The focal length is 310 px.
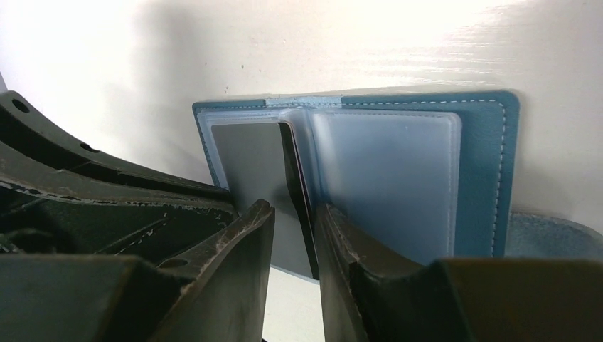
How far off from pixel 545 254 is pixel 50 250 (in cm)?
18.9

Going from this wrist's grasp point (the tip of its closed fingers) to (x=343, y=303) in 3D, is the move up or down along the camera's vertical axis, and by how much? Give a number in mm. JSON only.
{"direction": "down", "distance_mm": 17}

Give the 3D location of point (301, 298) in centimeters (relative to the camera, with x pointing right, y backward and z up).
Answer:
(0.1, -19.3, -8.1)

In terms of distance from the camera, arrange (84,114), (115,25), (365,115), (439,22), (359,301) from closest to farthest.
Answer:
(359,301) → (439,22) → (365,115) → (115,25) → (84,114)

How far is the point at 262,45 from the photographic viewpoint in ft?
0.46

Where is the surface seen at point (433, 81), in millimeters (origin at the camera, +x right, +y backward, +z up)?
(46, -104, 30)

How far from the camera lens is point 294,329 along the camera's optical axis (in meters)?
0.21

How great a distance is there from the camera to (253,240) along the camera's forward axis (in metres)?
0.11

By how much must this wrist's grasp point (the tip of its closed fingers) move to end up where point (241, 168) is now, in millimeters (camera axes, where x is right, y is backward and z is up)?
(-29, -20, 19)

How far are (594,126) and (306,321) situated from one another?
0.578 ft

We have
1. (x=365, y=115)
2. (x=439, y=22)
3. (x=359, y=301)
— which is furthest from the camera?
(x=365, y=115)

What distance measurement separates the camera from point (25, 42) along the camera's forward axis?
1.045 feet

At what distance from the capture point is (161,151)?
0.759ft

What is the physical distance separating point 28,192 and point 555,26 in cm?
18.2

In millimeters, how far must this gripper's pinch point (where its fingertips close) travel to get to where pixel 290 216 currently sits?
10

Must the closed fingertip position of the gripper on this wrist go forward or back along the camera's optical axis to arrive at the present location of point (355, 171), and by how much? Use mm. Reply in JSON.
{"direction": "back", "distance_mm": 20}

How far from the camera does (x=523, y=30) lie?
8.6 centimetres

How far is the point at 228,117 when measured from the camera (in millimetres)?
164

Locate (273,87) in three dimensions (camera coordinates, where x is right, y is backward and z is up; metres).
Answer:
(-0.012, -0.146, 0.039)

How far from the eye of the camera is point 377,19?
108mm

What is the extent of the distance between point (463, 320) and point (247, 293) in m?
0.08

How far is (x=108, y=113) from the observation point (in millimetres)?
262

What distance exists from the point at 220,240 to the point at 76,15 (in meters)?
0.25

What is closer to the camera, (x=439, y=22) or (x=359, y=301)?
(x=359, y=301)

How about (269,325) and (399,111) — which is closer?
(399,111)

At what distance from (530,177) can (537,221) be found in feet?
0.05
